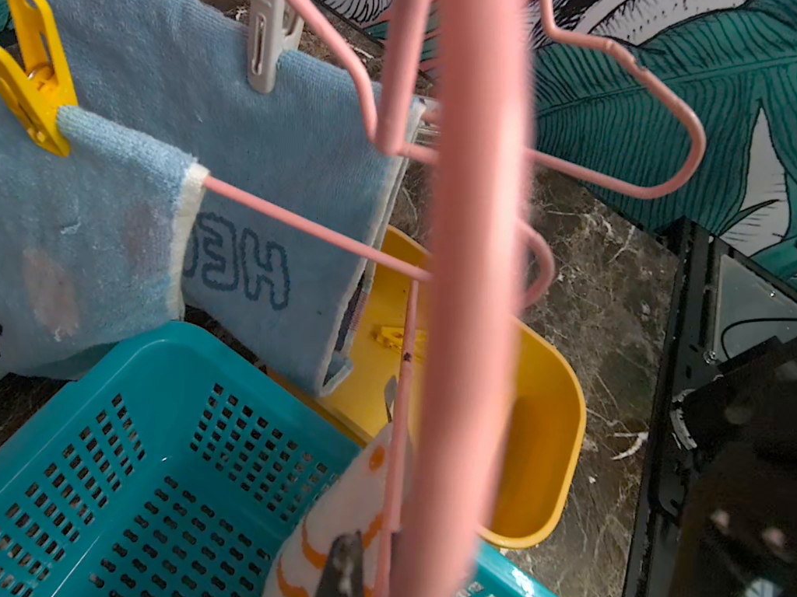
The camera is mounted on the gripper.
- How much left-right adjustment before the fingers are lined up with the yellow clothespin @ 33,90?
- left by 10.5 centimetres
- How should the TCP move vertically in its camera image, up or down, to point straight at the yellow clothespin @ 33,90?
- up
